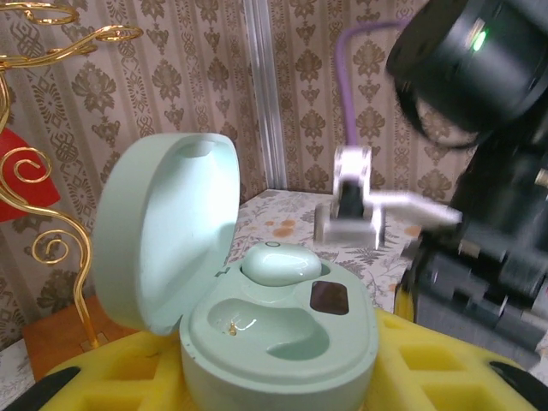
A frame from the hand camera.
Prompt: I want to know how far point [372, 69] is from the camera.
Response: Approx. 701 mm

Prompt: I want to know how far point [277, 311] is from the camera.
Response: Approx. 67 mm

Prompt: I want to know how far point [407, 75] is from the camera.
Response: Approx. 164 mm

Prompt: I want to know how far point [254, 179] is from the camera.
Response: Approx. 865 mm

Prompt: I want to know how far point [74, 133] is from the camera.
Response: Approx. 478 mm

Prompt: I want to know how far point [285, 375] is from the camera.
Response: Approx. 50 mm

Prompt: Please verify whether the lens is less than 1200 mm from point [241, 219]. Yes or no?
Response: Yes

